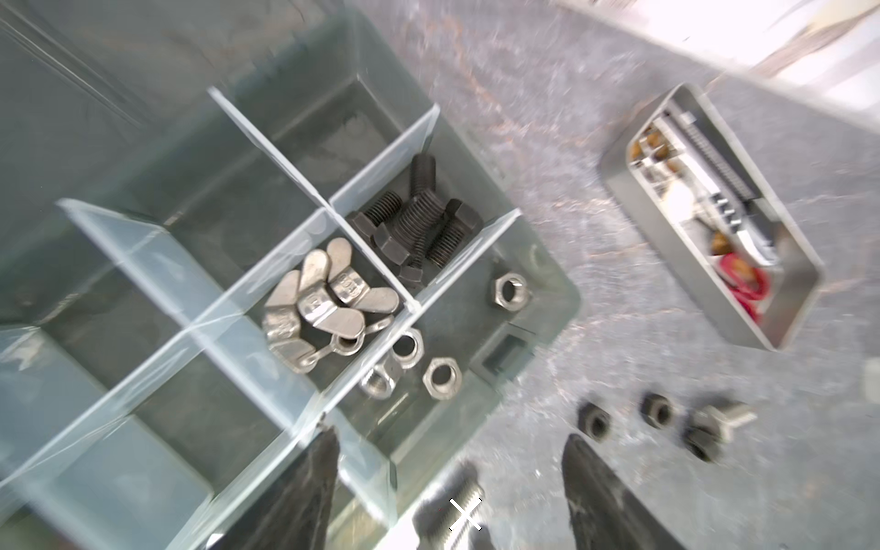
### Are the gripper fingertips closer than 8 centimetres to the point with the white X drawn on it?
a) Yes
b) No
b)

